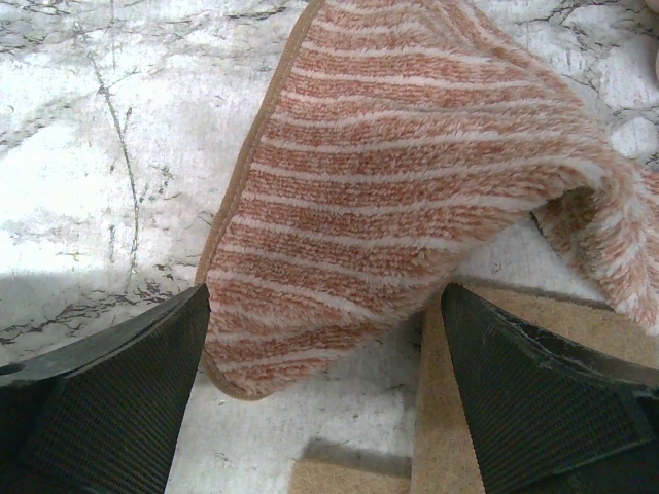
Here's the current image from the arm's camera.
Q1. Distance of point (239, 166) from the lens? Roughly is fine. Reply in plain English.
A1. Its depth is about 18 centimeters.

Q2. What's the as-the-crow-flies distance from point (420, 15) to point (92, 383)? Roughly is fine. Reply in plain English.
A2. 18 centimeters

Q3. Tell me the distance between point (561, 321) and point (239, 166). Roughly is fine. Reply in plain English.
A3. Around 15 centimeters, point to point.

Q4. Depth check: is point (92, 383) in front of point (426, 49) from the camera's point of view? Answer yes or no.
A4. Yes.

